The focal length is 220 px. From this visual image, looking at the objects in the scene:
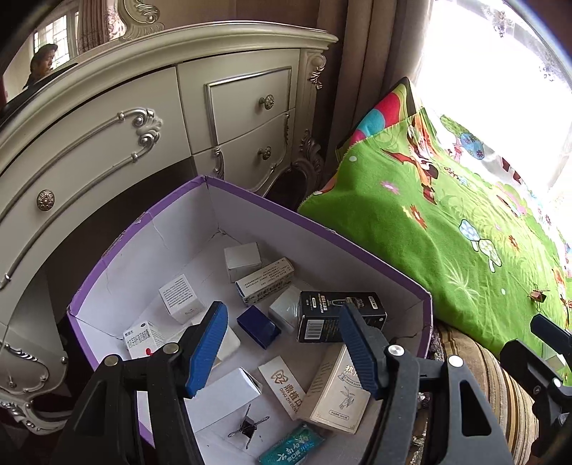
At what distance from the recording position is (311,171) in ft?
1.953

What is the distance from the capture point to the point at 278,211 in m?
0.230

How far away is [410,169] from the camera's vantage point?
0.927ft

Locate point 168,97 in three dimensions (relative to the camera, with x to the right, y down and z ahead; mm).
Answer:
(-146, -192, 206)

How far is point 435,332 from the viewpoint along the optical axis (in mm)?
177

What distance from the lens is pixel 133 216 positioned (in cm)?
28.9

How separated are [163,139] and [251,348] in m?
0.299

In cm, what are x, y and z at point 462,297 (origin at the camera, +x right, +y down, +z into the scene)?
(19.2, 5.3, 17.3)

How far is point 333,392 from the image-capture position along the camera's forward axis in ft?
0.549

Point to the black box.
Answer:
[339,316]

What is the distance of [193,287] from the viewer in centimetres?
28.6

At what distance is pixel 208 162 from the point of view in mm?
326

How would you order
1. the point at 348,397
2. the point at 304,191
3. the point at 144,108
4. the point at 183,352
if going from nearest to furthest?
the point at 183,352
the point at 348,397
the point at 144,108
the point at 304,191

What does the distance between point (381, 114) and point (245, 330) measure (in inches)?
14.27

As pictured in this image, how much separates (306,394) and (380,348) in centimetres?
18.3

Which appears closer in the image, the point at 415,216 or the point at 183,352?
the point at 183,352

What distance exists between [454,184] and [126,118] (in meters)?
0.537

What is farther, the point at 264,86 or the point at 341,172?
the point at 264,86

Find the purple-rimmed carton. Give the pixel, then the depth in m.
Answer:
(250, 200), 0.241 m
